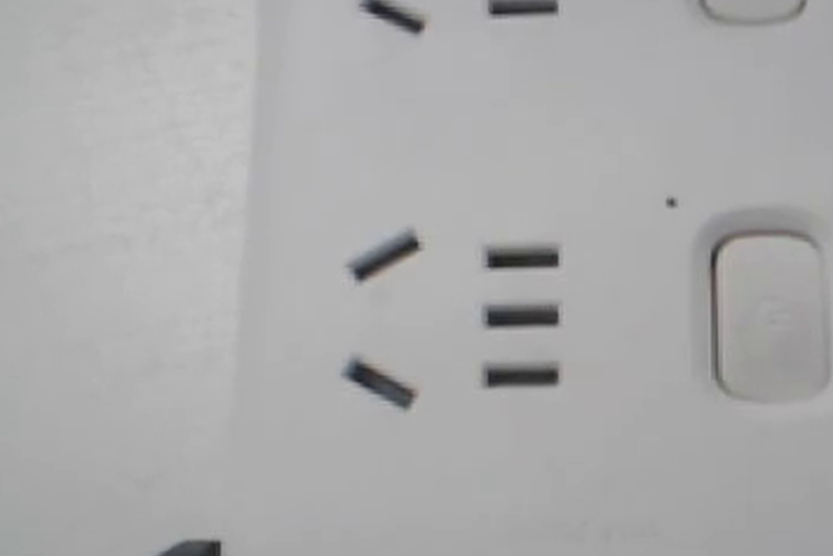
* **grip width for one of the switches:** 0.011 m
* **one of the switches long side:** 0.017 m
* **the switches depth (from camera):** 0.109 m
